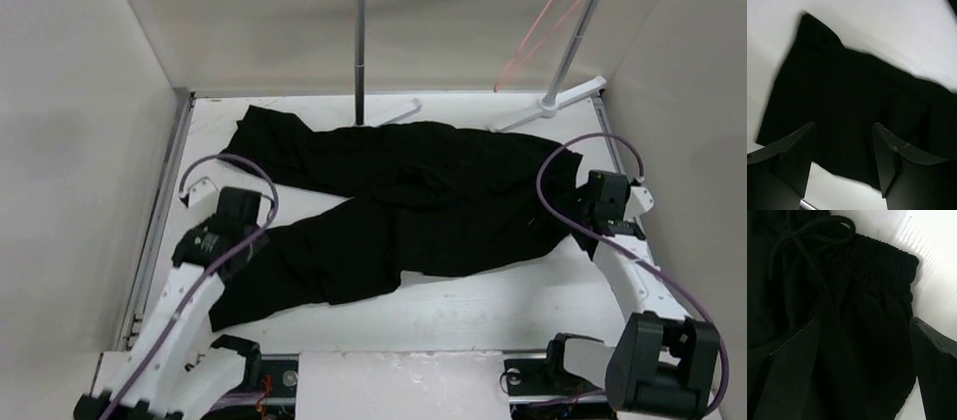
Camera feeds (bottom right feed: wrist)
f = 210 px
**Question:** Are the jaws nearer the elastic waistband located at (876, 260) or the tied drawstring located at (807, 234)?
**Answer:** elastic waistband

